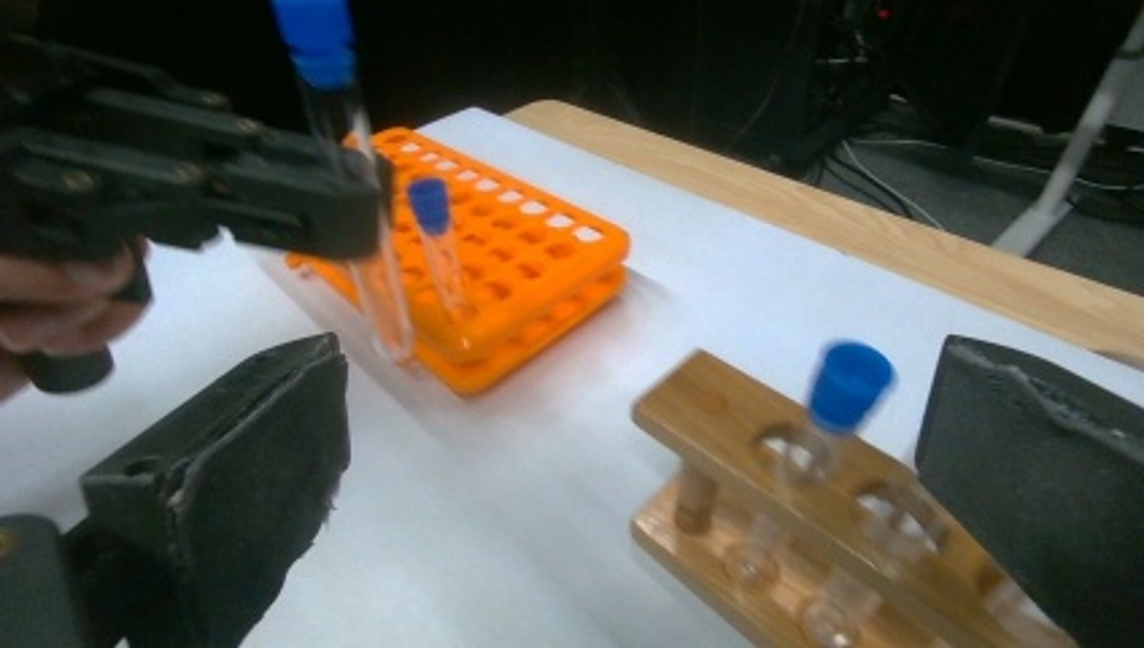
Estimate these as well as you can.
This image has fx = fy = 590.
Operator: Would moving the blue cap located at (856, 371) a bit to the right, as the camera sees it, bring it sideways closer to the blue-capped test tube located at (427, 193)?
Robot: no
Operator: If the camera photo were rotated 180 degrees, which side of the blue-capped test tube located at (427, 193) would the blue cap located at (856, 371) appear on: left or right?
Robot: left
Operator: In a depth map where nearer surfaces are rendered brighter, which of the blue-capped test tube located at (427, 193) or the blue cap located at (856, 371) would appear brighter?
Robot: the blue cap
